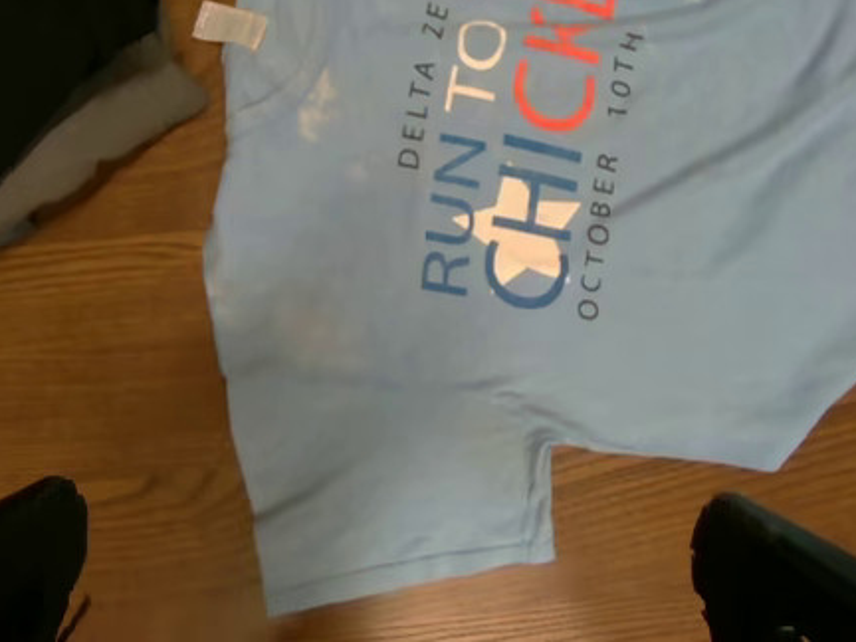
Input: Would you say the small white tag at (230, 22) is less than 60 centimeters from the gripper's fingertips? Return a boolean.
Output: true
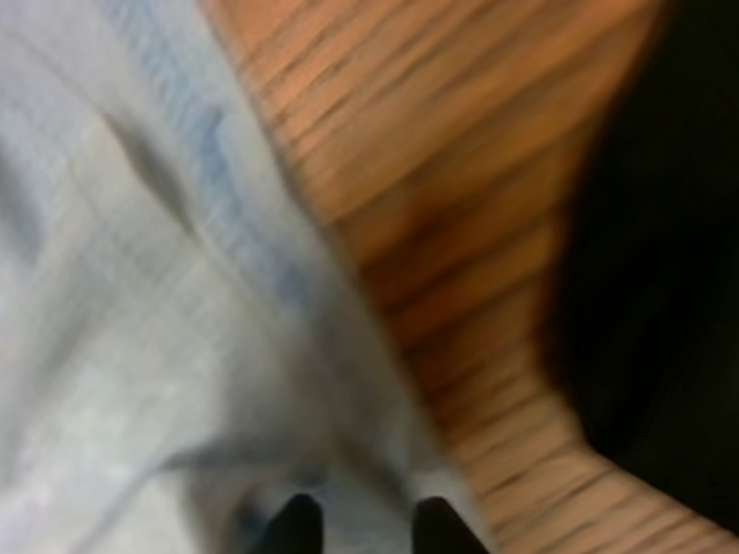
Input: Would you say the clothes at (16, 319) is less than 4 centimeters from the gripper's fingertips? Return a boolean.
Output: false
